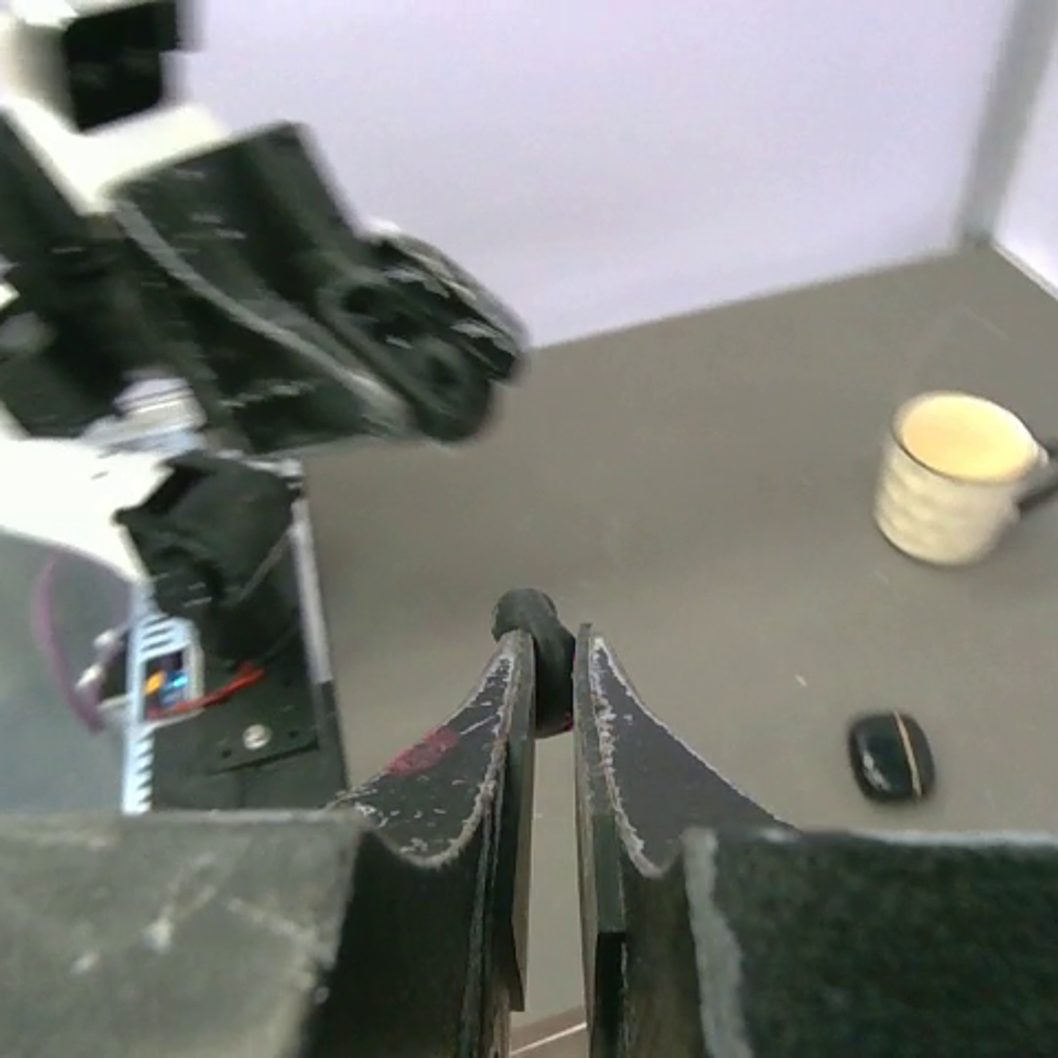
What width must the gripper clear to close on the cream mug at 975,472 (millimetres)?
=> approximately 106 millimetres
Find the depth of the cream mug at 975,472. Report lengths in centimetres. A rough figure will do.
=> approximately 59 centimetres
